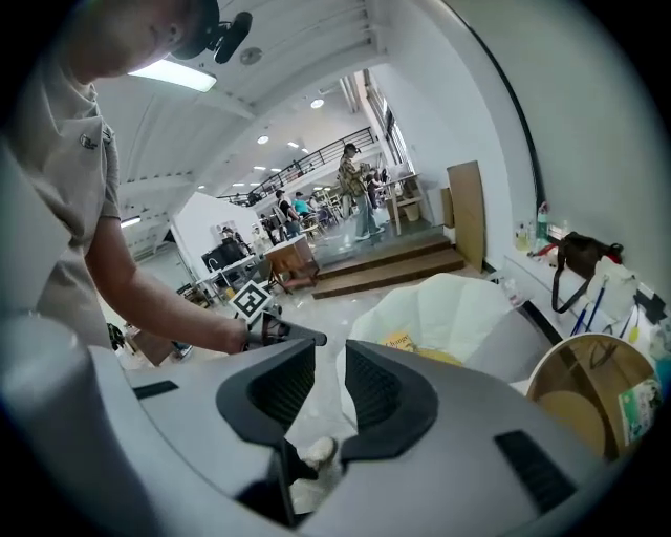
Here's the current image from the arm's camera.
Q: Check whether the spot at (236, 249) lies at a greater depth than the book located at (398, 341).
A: Yes.
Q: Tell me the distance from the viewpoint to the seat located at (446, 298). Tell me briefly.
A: Close to 68.8 cm.
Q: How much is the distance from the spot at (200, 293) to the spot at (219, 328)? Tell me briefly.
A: About 501.6 cm apart.
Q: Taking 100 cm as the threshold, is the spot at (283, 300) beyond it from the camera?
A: Yes.
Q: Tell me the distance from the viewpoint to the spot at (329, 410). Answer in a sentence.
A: The depth is 76.4 cm.
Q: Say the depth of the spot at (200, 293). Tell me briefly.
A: Depth: 366.7 cm.
